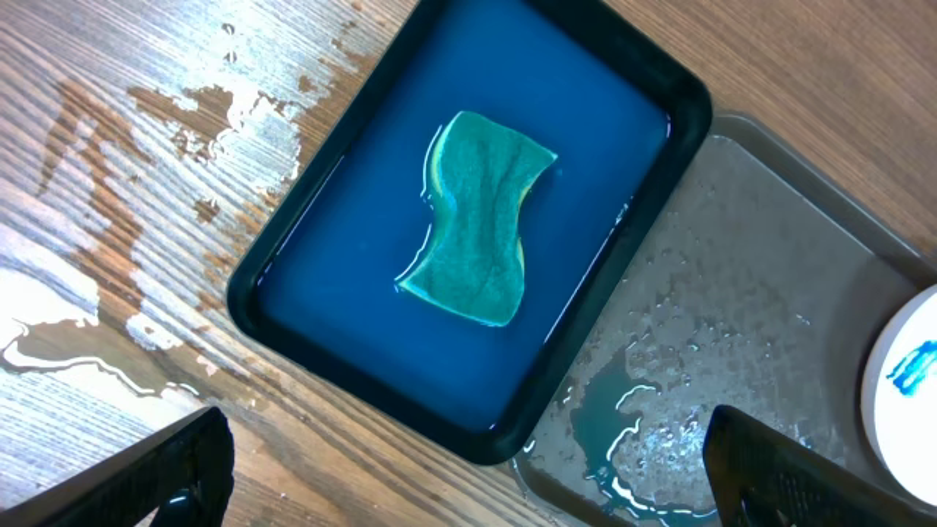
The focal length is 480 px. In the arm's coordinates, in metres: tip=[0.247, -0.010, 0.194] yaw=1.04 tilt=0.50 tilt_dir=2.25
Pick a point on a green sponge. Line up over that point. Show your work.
Green sponge: at (489, 161)
Where the gripper would land: (404, 321)
Gap right in the picture ≈ 0.047 m
Gap up in the picture ≈ 0.095 m
Picture right, in the arm's axes = (cos(yaw), sin(yaw)) = (cos(1.04), sin(1.04)) = (0.506, 0.862)
Picture up, in the arm's axes = (-sin(yaw), cos(yaw)) = (-0.862, 0.506)
Move = gap right × picture right + gap up × picture up = 0.047 × (0.506, 0.862) + 0.095 × (-0.862, 0.506) = (-0.058, 0.089) m
Target = tip + move = (0.247, -0.010) + (-0.058, 0.089) = (0.189, 0.079) m
Distance to move = √((-0.058)² + 0.089²) = 0.106 m
Lined up before the move (within 0.02 m)? 0.106 ≥ 0.02, so no
